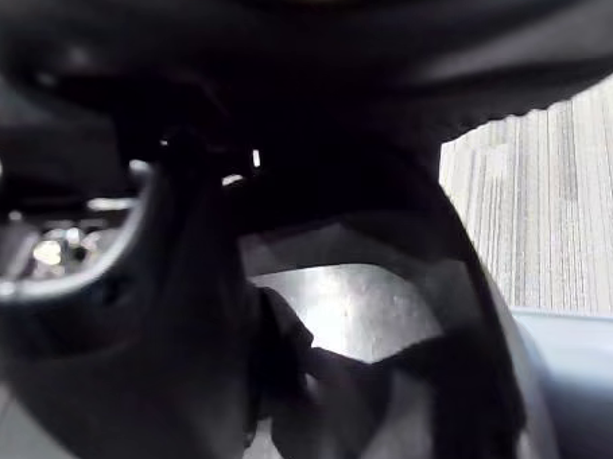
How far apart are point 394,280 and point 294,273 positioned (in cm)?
4.0

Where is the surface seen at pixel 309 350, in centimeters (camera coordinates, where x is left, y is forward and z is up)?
(0.0, 10.4, -3.1)

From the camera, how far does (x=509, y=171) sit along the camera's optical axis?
0.688 m

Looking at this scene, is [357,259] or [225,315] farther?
[357,259]

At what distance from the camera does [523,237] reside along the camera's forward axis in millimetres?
629

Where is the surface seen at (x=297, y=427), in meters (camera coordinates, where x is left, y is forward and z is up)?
(0.002, 0.091, -0.043)

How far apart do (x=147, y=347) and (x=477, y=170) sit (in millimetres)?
741

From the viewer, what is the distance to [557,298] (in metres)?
0.573

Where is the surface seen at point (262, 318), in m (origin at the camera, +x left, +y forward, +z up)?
(0.012, 0.106, -0.023)

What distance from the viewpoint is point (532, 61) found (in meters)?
0.057

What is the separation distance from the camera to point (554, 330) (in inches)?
4.98

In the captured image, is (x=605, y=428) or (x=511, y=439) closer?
(x=511, y=439)

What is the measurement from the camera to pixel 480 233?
0.664 meters

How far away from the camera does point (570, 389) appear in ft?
0.379

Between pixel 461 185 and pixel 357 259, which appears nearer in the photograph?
pixel 357 259

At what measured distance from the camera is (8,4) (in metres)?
0.042

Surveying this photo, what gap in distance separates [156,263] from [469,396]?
0.059 meters

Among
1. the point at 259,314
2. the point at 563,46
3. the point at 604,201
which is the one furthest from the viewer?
the point at 604,201

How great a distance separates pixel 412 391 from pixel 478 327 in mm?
18

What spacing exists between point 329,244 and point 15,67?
83mm

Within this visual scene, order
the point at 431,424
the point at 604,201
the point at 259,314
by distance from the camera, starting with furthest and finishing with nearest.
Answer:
1. the point at 604,201
2. the point at 259,314
3. the point at 431,424

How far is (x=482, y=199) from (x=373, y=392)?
2.173ft

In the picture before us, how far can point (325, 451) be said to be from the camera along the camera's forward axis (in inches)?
3.51
